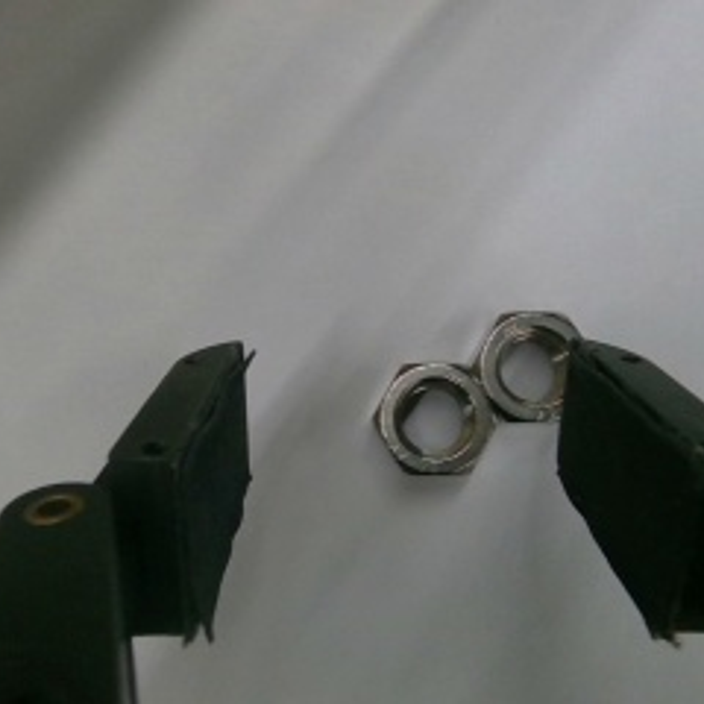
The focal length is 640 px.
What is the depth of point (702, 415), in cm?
7.5
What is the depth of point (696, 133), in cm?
13.5
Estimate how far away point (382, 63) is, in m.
0.140
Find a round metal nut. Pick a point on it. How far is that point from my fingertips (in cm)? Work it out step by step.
Where the fingertips would meet: pixel (395, 394), depth ≈ 11.4 cm
Round metal nut: pixel (420, 376), depth ≈ 12.4 cm
Forward = object depth − fingertip depth = 12.4 − 11.4 = 1.0 cm
Right of the fingertips ≈ 0.6 cm
Down from the fingertips ≈ -0.3 cm
Total distance = √(forward² + right² + down²) = √(1.0² + 0.6² + (-0.3)²) = 1.2 cm
